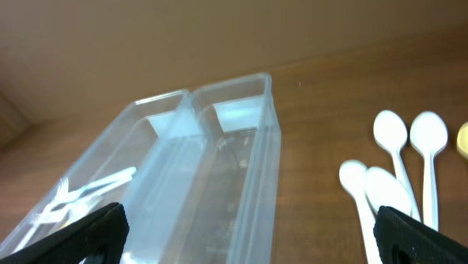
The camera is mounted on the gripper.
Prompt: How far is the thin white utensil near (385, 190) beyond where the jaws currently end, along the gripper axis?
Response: 14 cm in the pointing direction.

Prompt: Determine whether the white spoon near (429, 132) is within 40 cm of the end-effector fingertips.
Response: Yes

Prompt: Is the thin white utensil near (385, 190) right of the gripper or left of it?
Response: Right, as far as I can tell.

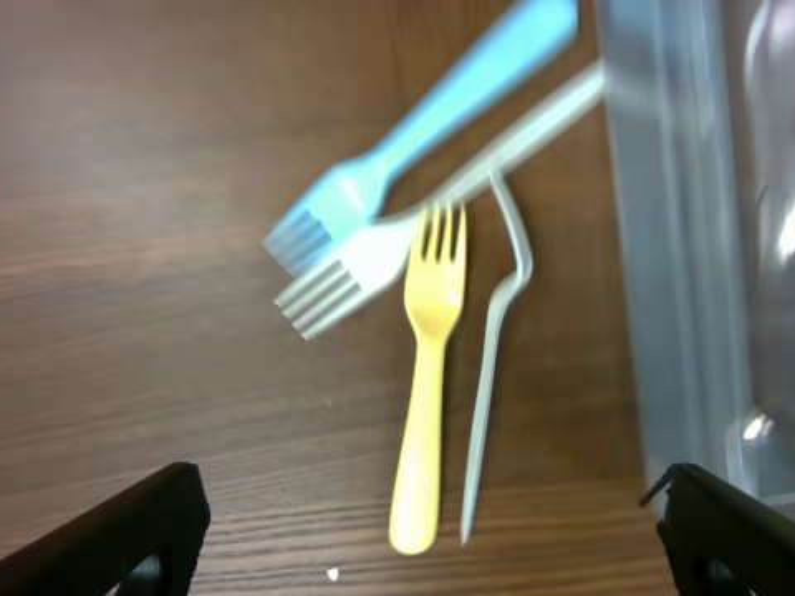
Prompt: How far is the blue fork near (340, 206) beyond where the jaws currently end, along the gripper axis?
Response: 15 cm in the pointing direction.

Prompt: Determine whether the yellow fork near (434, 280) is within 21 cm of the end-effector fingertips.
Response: Yes

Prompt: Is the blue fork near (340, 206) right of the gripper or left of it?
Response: Left, as far as I can tell.

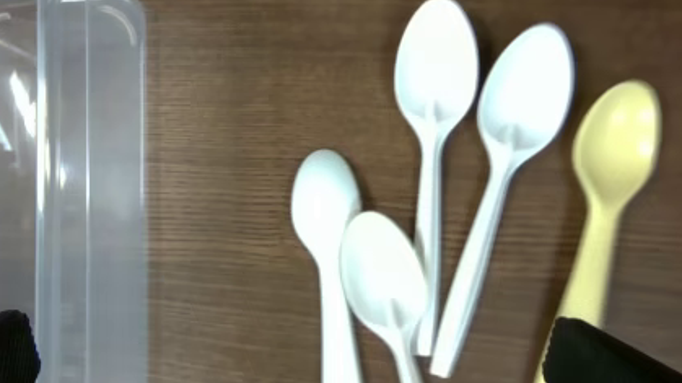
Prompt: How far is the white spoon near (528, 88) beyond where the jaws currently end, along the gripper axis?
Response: 16 cm in the pointing direction.

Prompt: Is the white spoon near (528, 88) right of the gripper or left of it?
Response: Right, as far as I can tell.

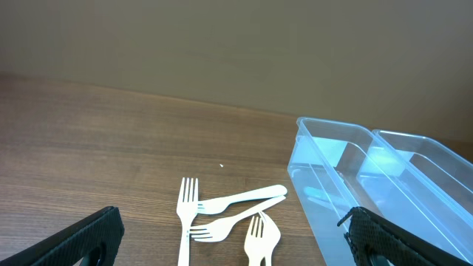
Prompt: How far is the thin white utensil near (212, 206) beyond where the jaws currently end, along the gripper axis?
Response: 17 cm in the pointing direction.

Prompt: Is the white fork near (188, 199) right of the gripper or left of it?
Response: Left, as far as I can tell.

